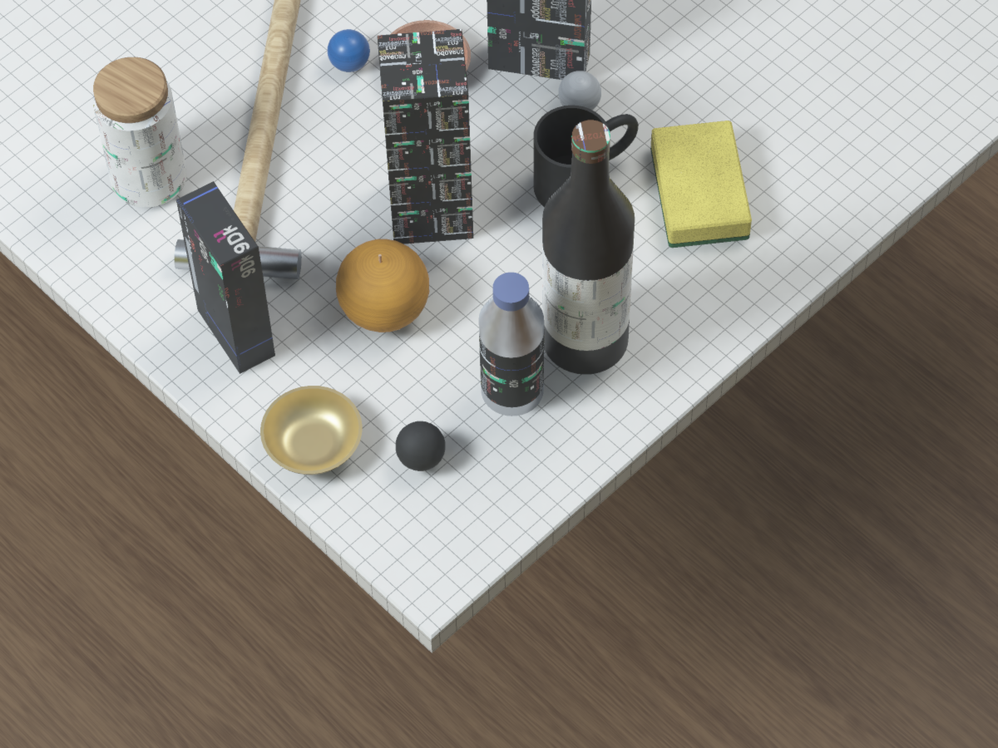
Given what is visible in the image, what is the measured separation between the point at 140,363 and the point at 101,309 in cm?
6.9

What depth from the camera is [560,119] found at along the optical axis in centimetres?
248.0

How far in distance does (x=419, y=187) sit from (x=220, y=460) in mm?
874

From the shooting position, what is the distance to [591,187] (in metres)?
2.210

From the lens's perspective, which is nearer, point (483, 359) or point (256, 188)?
point (483, 359)

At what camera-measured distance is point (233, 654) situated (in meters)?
3.078

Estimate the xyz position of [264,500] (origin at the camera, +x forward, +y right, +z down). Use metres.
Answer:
(3.179, -0.270, 0.146)

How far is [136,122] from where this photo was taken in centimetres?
239.9

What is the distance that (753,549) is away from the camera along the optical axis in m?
3.139

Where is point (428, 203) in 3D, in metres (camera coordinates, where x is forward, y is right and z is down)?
(2.434, -0.062, -0.150)

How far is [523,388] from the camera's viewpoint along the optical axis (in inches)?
92.77

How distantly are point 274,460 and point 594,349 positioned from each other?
0.290 metres

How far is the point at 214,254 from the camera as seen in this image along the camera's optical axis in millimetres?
2275

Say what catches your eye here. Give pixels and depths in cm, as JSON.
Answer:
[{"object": "box", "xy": [427, 135], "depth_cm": 234.8}]

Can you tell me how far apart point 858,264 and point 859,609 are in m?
0.722

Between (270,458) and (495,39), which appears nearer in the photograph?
(270,458)

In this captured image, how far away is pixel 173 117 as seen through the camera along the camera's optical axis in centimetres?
243.4
